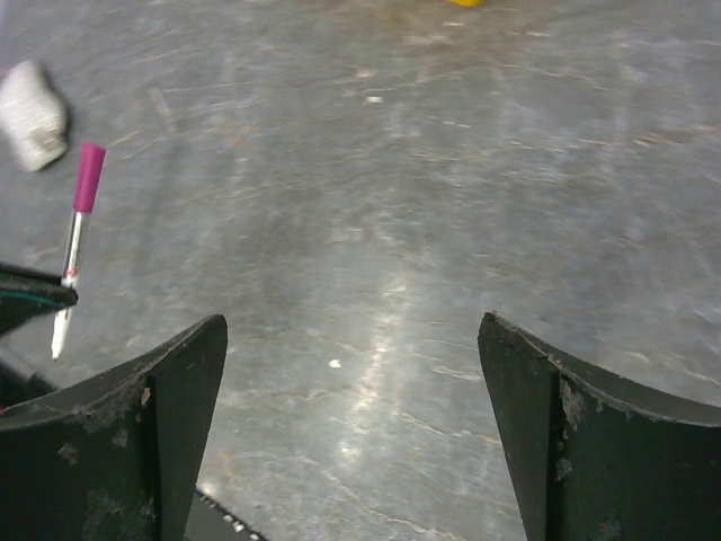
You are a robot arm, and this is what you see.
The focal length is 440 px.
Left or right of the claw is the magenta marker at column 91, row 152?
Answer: Left
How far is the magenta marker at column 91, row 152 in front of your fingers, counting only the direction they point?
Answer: 134 millimeters
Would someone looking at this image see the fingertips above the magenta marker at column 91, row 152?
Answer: No
